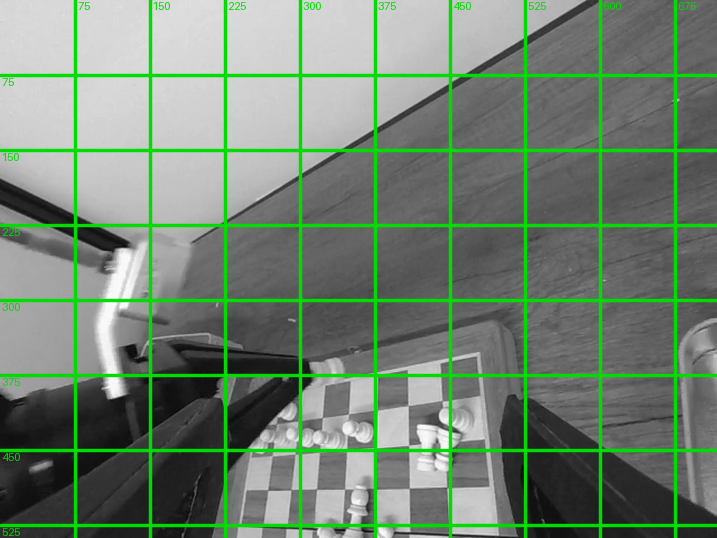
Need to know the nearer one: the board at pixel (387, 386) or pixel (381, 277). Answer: the board at pixel (387, 386)
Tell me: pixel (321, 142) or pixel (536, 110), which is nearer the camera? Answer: pixel (536, 110)
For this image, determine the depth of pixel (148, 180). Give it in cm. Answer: 72.0 centimetres
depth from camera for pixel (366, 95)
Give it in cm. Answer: 58.3 centimetres
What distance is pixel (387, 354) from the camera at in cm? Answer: 38.6 centimetres
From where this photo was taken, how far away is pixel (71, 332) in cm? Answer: 74.6 centimetres
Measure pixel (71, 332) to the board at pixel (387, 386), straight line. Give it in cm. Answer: 64.0 centimetres
